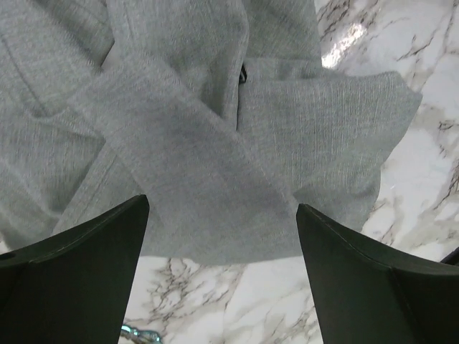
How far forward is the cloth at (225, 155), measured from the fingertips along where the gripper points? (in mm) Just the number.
30

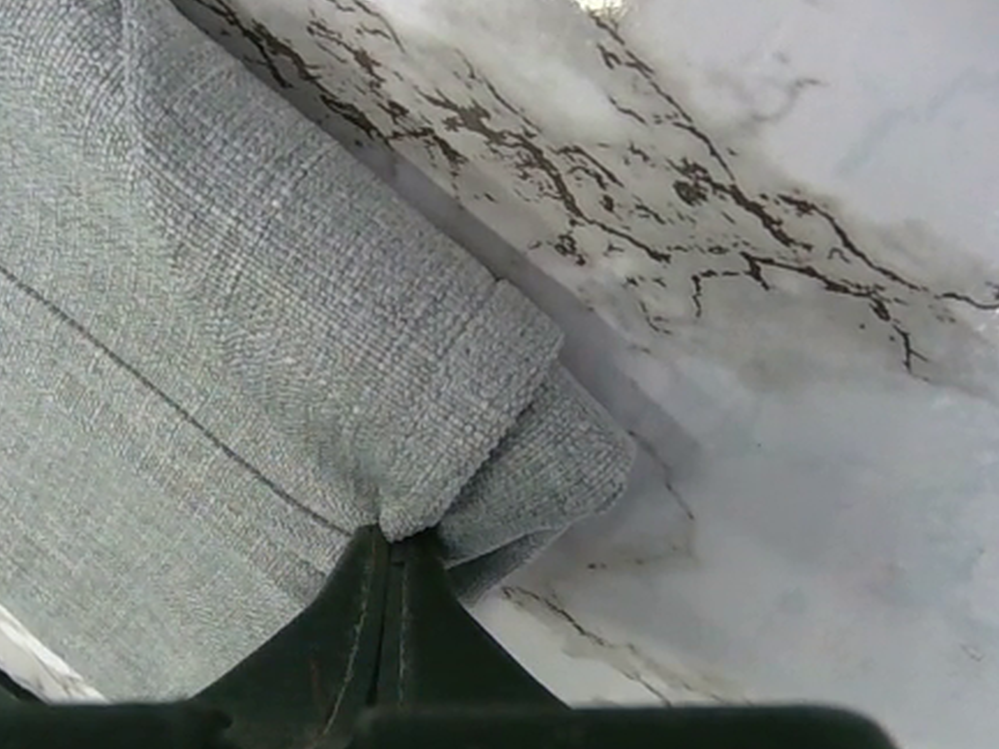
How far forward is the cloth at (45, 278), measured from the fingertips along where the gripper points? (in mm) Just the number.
34

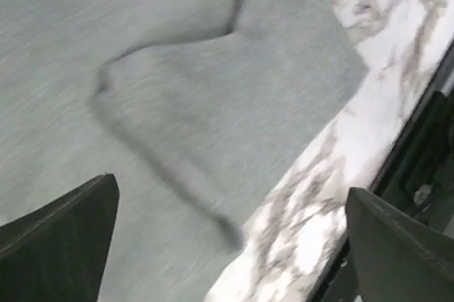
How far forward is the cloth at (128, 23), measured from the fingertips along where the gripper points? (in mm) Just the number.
135

